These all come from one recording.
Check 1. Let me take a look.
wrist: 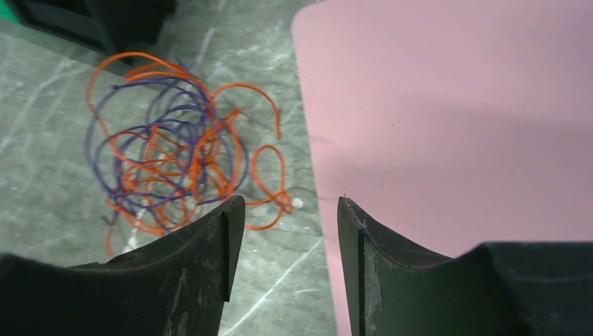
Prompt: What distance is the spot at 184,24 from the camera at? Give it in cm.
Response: roughly 24.1 centimeters

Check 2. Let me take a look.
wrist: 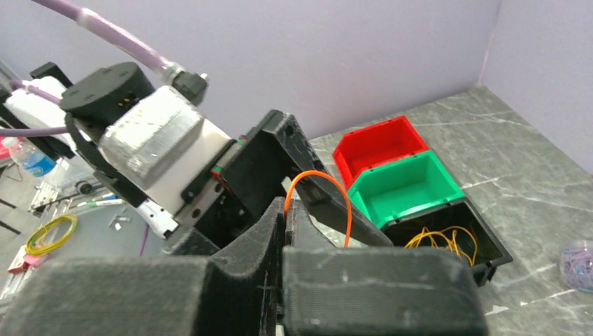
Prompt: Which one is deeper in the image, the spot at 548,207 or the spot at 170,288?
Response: the spot at 548,207

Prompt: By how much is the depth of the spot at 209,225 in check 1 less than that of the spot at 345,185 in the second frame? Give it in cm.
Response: 54.4 centimeters

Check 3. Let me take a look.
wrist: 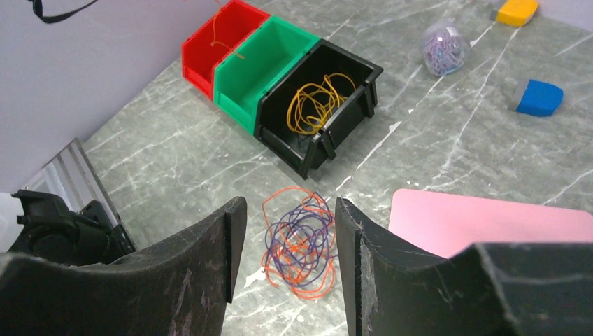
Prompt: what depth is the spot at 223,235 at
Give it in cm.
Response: roughly 10.5 centimeters

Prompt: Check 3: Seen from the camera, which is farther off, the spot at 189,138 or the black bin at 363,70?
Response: the spot at 189,138

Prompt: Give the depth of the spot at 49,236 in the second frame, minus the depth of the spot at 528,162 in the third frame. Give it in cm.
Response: 41.2 centimeters

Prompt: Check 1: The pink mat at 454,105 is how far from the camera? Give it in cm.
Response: roughly 17.7 centimeters

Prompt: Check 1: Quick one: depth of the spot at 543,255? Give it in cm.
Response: roughly 3.3 centimeters

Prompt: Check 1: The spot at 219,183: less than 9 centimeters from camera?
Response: no

